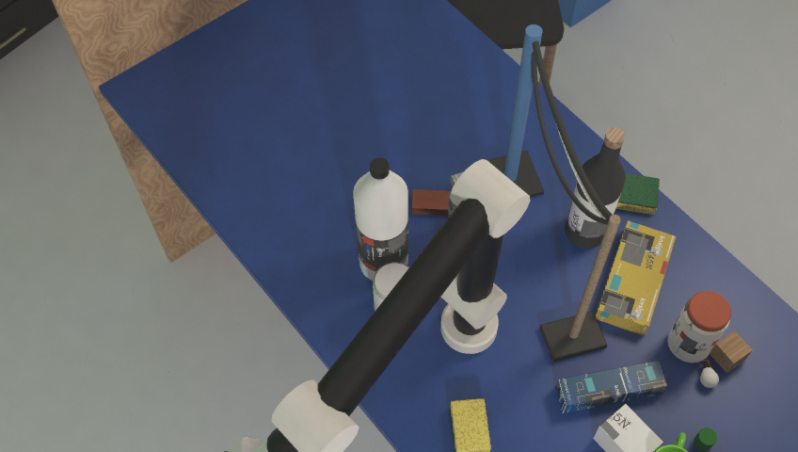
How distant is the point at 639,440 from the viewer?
60.34 inches

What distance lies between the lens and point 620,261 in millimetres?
1721

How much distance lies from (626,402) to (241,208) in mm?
775

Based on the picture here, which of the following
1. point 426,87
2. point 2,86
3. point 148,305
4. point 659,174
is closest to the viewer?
point 426,87

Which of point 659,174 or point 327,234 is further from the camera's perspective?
point 659,174

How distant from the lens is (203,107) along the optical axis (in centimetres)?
194.5

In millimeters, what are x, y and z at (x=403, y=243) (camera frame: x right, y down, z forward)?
(7, 30, 1657)

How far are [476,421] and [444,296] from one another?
0.692 feet

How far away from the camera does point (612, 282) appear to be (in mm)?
1700

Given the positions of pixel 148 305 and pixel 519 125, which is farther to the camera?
pixel 148 305

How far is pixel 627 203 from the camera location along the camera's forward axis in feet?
5.893

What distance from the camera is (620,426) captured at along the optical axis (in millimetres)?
1544

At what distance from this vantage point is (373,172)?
1.495 m

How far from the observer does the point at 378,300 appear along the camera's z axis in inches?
64.28

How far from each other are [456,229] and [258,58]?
0.875 metres

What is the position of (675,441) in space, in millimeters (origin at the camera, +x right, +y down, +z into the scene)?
(443, 345, 1565)

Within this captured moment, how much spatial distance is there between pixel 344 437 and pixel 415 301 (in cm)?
19.2
